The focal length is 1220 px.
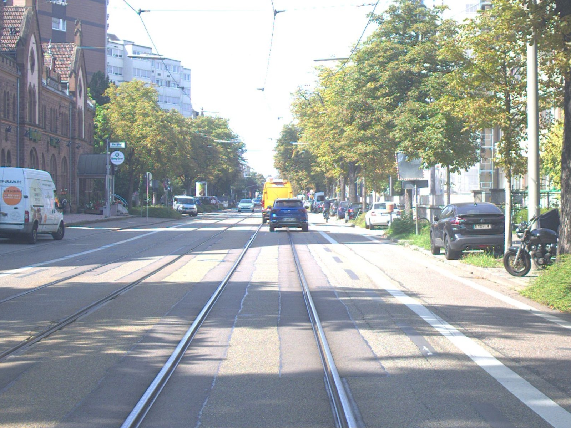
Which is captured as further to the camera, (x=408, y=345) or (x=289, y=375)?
(x=408, y=345)

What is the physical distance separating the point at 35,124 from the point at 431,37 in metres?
26.9

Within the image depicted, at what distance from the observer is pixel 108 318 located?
14.9 meters

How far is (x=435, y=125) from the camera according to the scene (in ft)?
133

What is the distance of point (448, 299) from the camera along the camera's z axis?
1857 centimetres

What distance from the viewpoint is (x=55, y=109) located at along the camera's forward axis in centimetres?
7644

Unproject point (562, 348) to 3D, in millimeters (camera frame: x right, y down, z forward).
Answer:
(2840, 1374, 12531)

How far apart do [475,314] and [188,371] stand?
6267 mm

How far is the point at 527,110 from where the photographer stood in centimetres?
2902

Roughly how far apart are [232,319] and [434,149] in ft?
82.9

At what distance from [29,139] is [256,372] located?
59.8m

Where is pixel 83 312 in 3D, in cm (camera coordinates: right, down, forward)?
(-261, 126, 1581)

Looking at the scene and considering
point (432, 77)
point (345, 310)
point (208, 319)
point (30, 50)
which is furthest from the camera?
point (30, 50)

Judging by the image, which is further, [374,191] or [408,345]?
[374,191]

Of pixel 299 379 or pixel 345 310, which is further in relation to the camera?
pixel 345 310

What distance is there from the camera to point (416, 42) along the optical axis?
50.5m

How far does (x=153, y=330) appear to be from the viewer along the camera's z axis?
13689 millimetres

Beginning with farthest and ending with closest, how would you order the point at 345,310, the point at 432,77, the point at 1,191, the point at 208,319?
the point at 432,77 > the point at 1,191 > the point at 345,310 > the point at 208,319

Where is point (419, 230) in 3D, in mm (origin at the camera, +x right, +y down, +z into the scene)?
(5206, 656, 47291)

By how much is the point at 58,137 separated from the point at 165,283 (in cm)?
5759

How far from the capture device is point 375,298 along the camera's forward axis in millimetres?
18105

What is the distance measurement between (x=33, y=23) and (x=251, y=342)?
59.8 meters

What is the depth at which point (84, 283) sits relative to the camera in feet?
68.4
